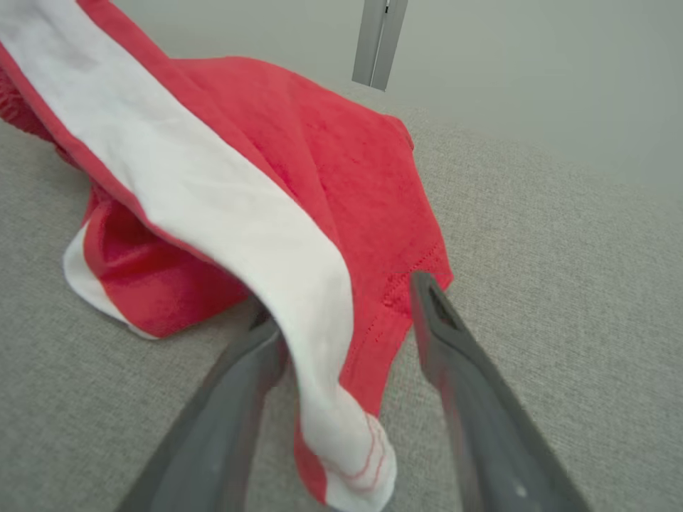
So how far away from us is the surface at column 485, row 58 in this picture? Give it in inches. 23.2 inches
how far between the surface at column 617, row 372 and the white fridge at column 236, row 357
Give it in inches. can't see any white fridge
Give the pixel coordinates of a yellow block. not found
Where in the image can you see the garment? column 282, row 142
